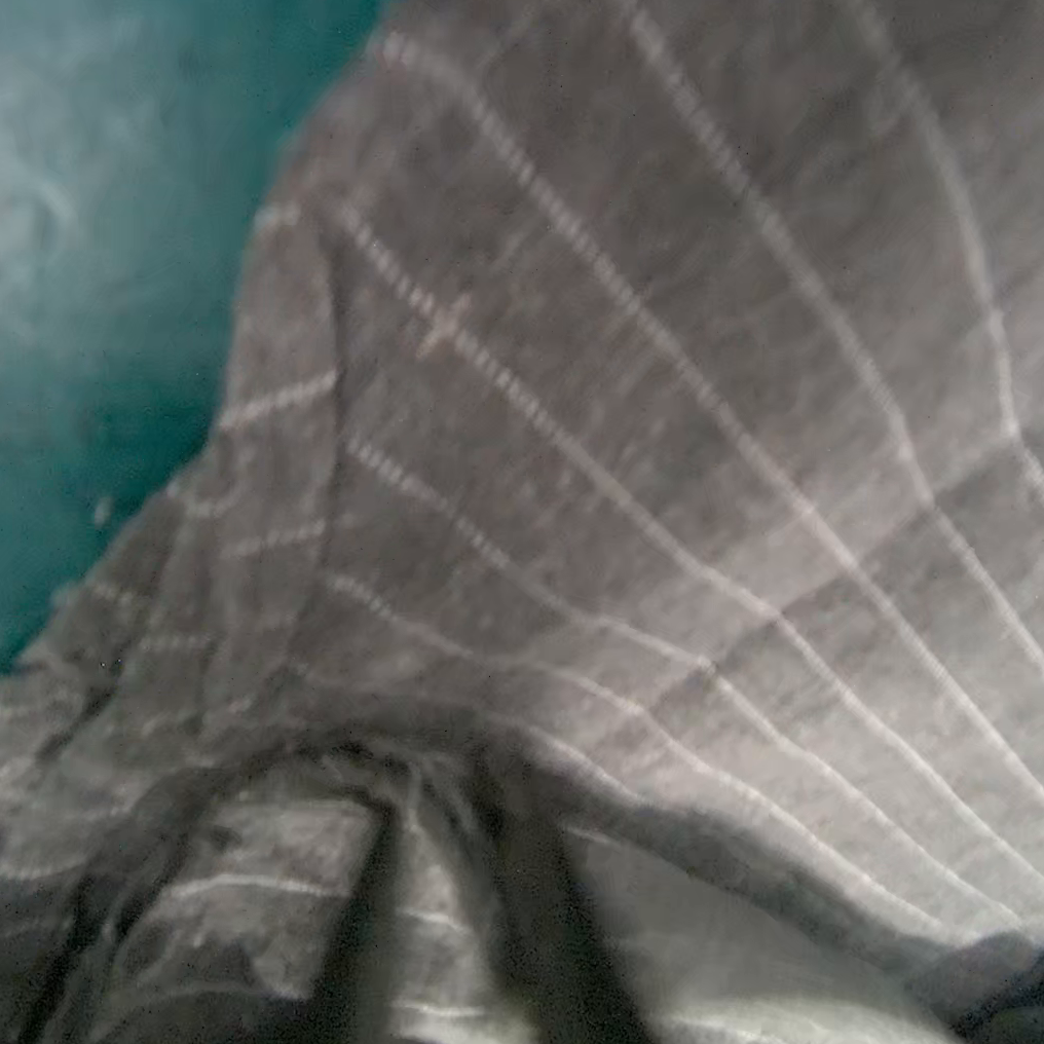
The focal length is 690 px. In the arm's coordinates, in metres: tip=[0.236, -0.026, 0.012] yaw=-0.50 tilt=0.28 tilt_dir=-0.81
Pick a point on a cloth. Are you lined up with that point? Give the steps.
Cloth: at (969, 85)
Where the gripper would land: (458, 825)
Gap right in the image ≈ 0.039 m
Gap up in the image ≈ 0.085 m
Image right, in the arm's axes = (cos(yaw), sin(yaw)) = (cos(-0.50), sin(-0.50)) = (0.878, -0.479)
Image up, in the arm's axes = (-sin(yaw), cos(yaw)) = (0.479, 0.878)
Move = gap right × image right + gap up × image up = 0.039 × (0.878, -0.479) + 0.085 × (0.479, 0.878) = (0.075, 0.056) m
New position = tip + move = (0.236, -0.026) + (0.075, 0.056) = (0.311, 0.030) m
Length of the move = √(0.075² + 0.056²) = 0.094 m
Lined up (within 0.02 m)? 0.094 ≥ 0.02, so no
